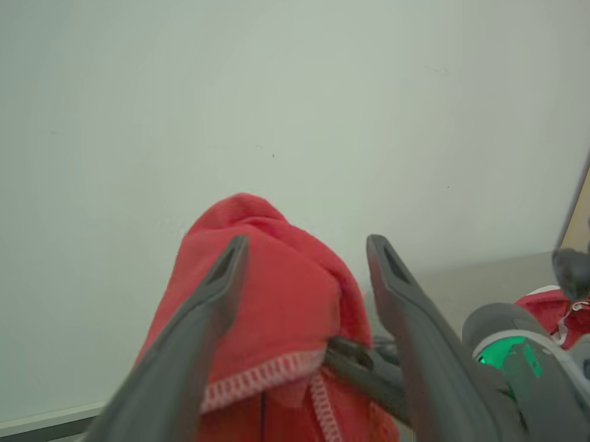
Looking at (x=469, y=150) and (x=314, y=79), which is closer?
(x=314, y=79)

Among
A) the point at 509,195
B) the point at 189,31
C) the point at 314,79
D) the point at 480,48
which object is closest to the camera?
the point at 189,31

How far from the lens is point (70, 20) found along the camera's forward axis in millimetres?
434

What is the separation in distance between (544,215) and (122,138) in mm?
1450

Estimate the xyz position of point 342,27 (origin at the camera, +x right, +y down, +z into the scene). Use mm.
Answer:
(96, -387, 596)

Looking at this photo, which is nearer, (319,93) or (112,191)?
(112,191)

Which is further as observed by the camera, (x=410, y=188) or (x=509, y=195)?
(x=509, y=195)

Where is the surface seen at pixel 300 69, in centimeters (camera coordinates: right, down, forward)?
(1.2, -29.8, 59.2)

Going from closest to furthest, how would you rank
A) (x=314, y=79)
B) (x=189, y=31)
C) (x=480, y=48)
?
(x=189, y=31), (x=314, y=79), (x=480, y=48)

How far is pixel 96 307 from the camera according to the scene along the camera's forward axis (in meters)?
0.56

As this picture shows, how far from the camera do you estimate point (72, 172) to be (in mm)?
492

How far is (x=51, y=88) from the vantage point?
451 mm

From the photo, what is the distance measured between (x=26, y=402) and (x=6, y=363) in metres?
0.10

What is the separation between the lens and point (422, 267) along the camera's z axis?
922 mm

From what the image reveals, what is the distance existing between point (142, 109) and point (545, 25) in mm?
1056

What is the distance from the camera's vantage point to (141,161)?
20.86 inches

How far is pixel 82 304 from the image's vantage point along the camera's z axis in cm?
55.3

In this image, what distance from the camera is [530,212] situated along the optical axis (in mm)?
1092

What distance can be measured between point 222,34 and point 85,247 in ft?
1.46

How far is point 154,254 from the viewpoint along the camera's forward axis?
58.2 centimetres

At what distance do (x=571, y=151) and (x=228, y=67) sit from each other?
1.29 meters

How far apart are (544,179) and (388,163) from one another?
2.516 ft

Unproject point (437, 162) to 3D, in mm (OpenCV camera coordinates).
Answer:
(401, -163, 817)
